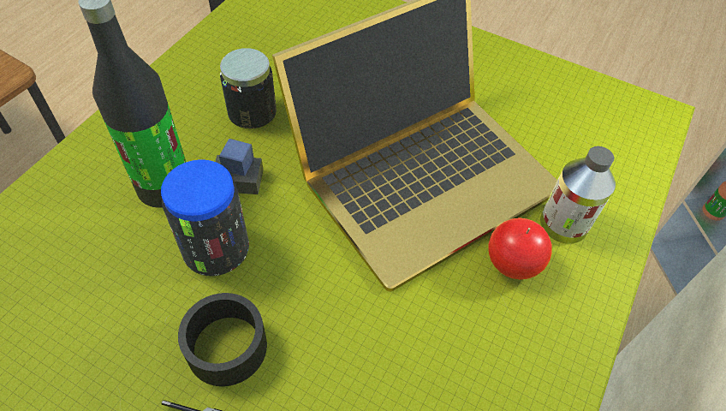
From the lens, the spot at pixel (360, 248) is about 78 centimetres away.
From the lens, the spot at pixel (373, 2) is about 110 centimetres away.
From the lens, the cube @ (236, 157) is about 80 centimetres away.
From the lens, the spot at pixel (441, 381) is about 69 centimetres away.
